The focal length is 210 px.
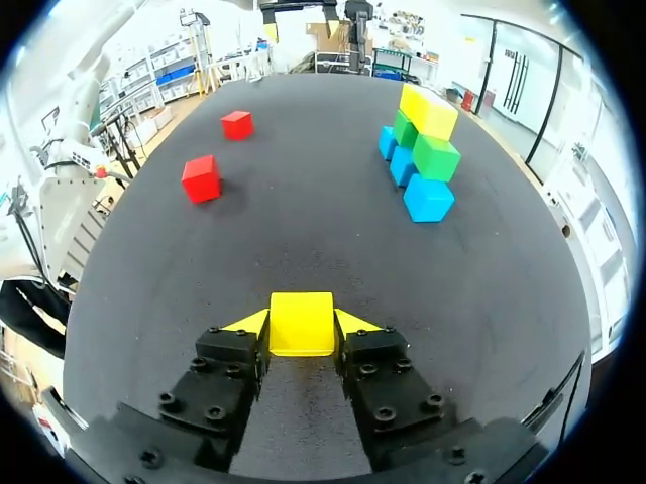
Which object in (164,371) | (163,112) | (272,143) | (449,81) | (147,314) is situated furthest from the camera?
(449,81)

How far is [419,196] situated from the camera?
15.1cm

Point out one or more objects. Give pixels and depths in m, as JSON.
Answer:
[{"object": "small plain yellow cube", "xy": [301, 323], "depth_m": 0.089}]

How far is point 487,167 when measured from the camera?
22.0cm

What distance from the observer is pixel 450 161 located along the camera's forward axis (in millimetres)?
132

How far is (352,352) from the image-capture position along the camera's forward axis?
0.062 meters

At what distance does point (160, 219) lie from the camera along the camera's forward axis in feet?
0.561

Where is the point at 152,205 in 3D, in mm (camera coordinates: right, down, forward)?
(-170, -33, 184)

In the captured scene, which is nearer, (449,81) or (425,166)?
(425,166)

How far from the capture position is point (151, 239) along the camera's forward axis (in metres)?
0.157

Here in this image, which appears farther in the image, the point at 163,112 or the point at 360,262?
the point at 163,112

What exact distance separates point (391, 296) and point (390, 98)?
418 millimetres

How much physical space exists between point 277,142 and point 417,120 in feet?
0.526

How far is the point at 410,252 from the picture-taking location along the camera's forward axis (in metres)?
0.144

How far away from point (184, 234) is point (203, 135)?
0.195 meters

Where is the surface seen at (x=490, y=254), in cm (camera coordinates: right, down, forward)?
(15.8, 1.7, 13.8)

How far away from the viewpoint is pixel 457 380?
0.085 metres

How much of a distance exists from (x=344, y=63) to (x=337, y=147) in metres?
3.373
